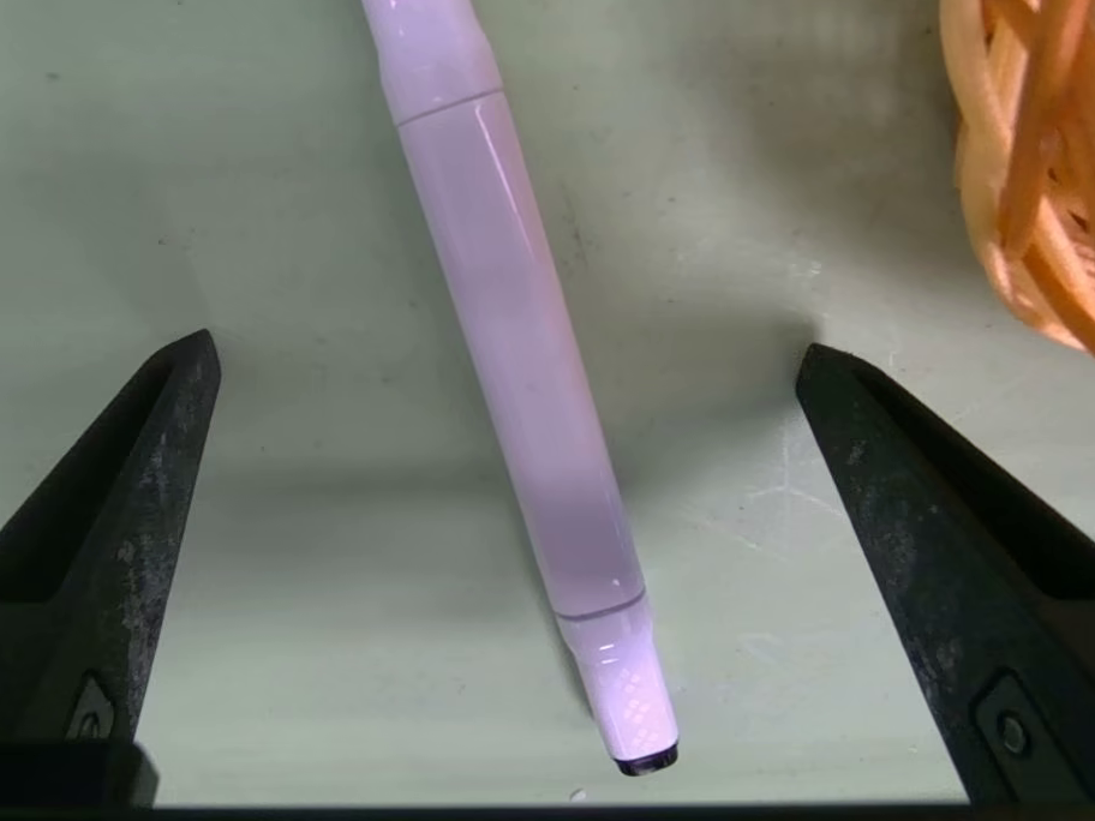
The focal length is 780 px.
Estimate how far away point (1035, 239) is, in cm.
7.8
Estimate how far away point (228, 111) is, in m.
0.114
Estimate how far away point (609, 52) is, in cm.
11.2
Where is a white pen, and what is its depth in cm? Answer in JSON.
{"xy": [520, 354], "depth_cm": 11.1}
